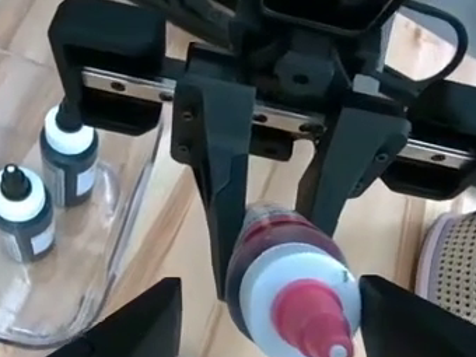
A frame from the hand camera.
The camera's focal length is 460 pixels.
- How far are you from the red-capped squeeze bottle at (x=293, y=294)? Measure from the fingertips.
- Around 1.0 centimetres to the red-capped squeeze bottle at (x=293, y=294).
